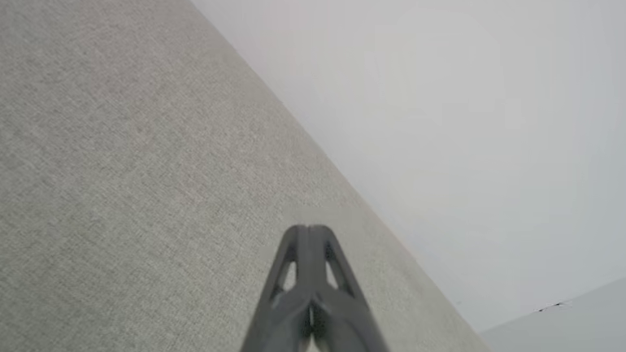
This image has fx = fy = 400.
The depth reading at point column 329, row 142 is 26.5 inches.
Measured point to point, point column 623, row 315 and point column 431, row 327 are 26.0 inches apart.
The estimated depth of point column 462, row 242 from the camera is 29.4 inches.
